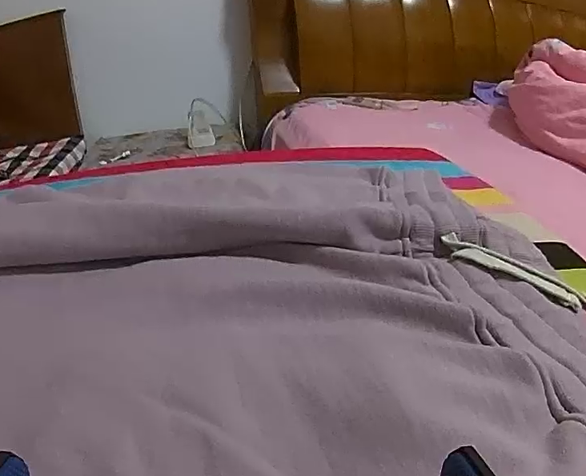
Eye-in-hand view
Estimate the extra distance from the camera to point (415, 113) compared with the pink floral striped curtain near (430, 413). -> I'd need a view that shows the pink floral striped curtain, and this one doesn't.
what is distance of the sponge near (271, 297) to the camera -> I don't see any sponge in this image.
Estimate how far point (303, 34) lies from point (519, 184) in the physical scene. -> 91 cm.
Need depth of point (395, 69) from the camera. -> 154 cm.
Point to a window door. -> This photo doesn't show any window door.
